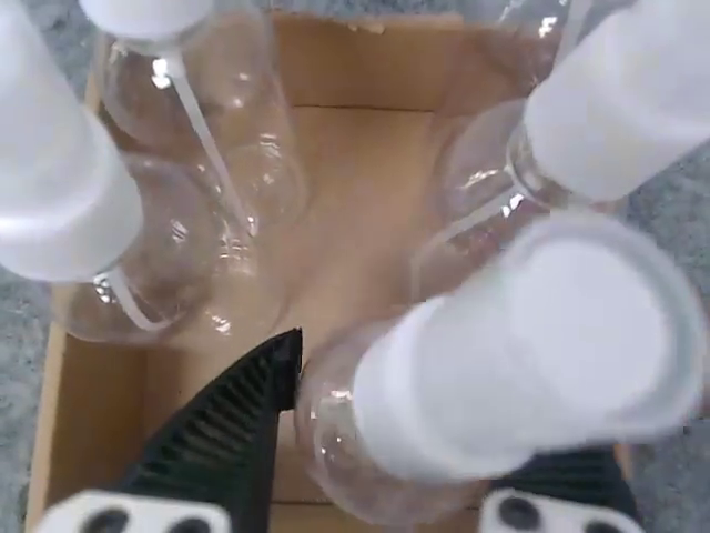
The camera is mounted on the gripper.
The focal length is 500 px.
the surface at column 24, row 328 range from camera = 0.198 m
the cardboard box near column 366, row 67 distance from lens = 0.188 m
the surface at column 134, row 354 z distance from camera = 0.178 m
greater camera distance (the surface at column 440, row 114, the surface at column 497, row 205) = the surface at column 440, row 114
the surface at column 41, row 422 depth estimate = 0.132 m
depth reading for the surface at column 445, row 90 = 0.200 m
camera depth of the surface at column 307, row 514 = 0.178 m
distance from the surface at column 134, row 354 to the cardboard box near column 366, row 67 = 0.135 m
